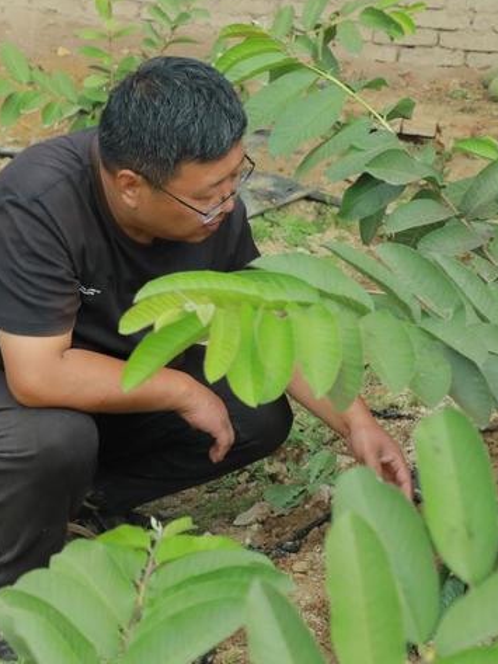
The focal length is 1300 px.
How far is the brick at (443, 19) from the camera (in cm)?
644.9
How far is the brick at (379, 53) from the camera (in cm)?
656.6
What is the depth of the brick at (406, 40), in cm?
651.6
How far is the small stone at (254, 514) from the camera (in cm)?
318.0
